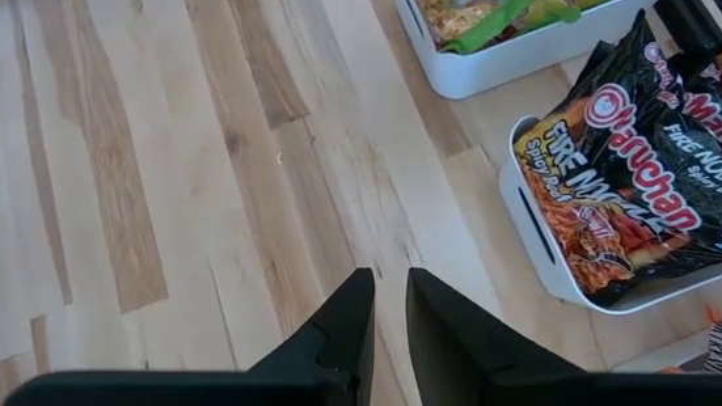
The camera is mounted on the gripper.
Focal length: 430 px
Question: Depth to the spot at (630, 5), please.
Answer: 321mm

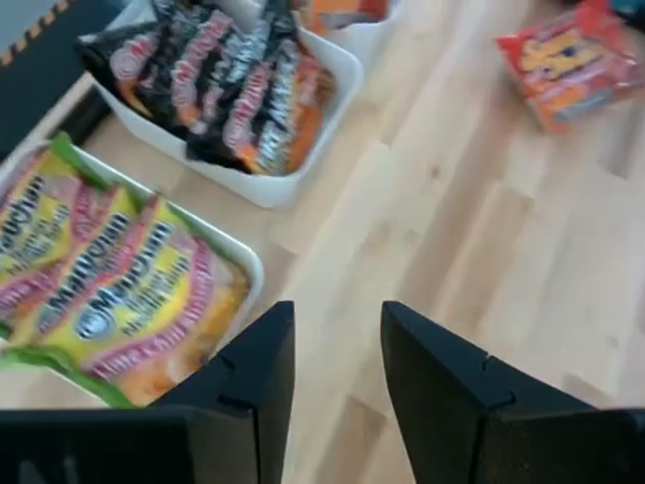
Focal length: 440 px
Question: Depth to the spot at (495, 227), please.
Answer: 443mm

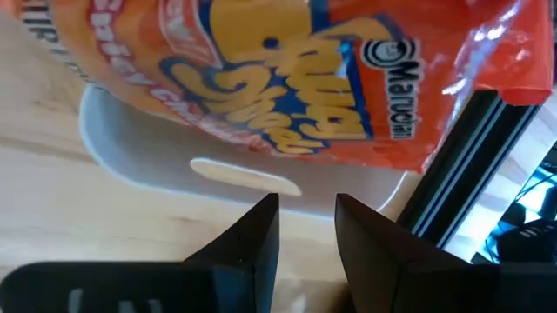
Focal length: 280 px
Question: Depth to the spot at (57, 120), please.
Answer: 150mm

